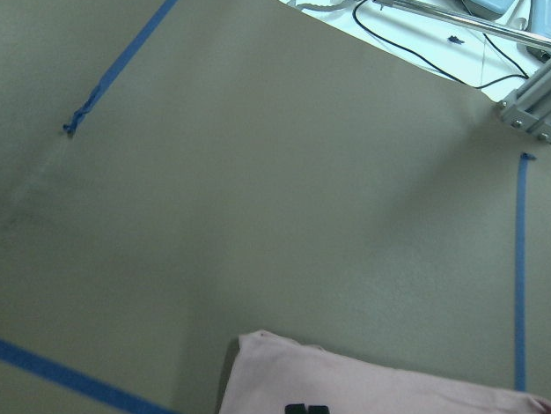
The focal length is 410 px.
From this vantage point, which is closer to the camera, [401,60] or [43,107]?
[43,107]

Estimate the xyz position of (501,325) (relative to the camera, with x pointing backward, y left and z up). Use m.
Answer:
(-0.334, -0.186, -0.098)

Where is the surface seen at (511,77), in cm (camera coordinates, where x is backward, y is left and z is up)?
(-67.3, -39.1, 21.3)

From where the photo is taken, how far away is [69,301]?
0.27m

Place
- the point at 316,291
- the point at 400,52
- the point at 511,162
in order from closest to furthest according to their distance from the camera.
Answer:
the point at 316,291 < the point at 511,162 < the point at 400,52

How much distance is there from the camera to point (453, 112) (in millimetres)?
439

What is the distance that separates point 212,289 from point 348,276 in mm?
106

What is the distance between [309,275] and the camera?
0.31m

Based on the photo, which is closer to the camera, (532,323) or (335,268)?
(335,268)

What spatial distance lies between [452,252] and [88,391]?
29.8 centimetres

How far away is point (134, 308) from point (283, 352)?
4.12 inches

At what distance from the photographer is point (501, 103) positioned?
0.45 m

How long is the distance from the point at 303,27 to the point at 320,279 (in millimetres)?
279

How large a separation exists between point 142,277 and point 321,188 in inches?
6.42

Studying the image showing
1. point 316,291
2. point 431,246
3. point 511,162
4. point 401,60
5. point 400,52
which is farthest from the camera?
point 400,52

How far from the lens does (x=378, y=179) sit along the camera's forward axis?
0.37 metres

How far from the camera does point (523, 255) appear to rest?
0.37 metres

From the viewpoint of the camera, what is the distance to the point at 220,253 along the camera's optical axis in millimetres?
305

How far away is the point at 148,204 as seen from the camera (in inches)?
12.13

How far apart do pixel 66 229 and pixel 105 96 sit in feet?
0.40

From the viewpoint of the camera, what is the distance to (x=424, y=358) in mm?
305

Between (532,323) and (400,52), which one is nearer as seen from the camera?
(532,323)

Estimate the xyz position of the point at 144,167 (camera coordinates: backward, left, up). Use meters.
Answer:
(-0.321, 0.102, 0.031)
